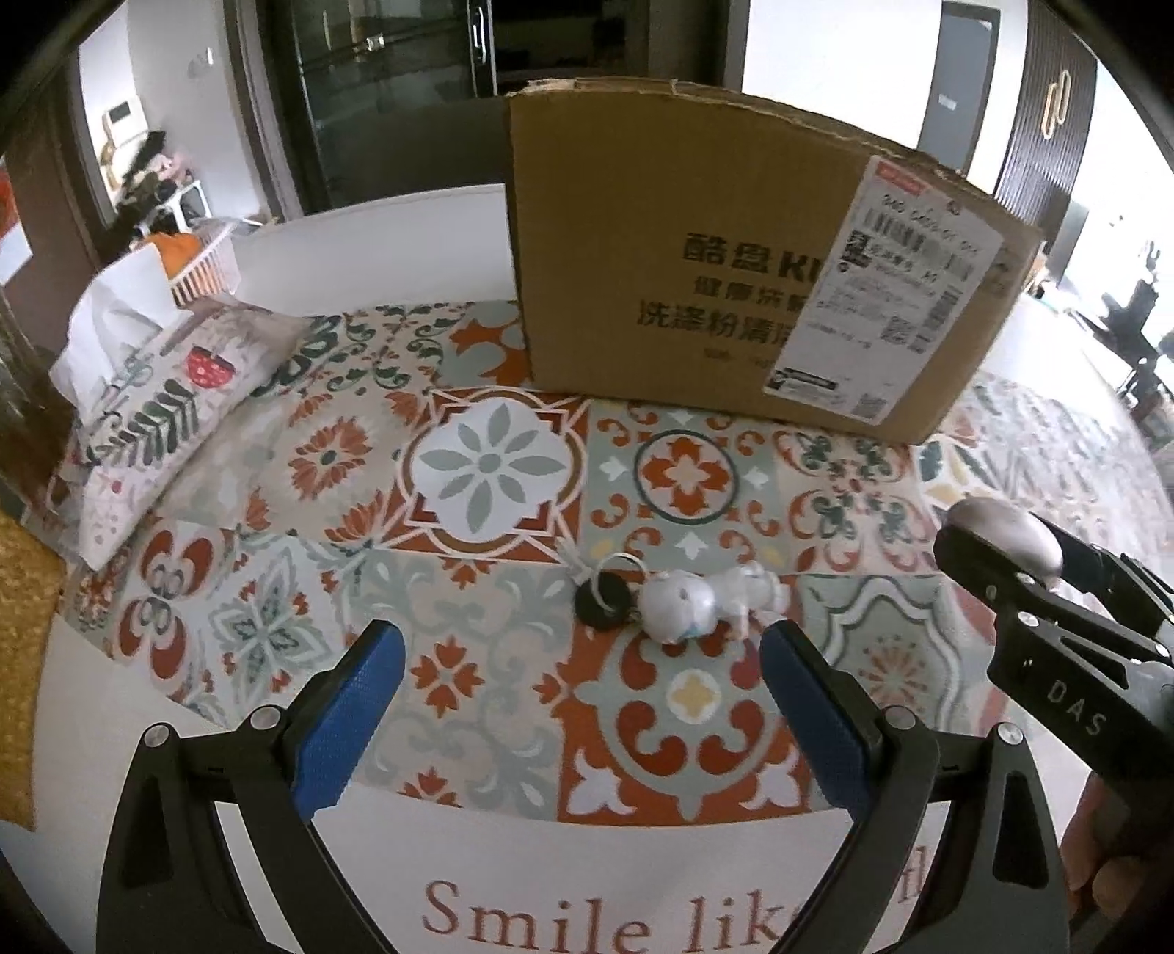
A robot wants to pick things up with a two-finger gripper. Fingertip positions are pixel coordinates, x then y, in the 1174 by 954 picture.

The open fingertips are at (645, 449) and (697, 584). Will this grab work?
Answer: No

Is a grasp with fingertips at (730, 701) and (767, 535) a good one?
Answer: Yes

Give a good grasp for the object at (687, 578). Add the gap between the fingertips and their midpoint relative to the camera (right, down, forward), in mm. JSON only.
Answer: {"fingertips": [[690, 560], [721, 675]], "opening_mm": 48, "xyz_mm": [47, 44, 161]}

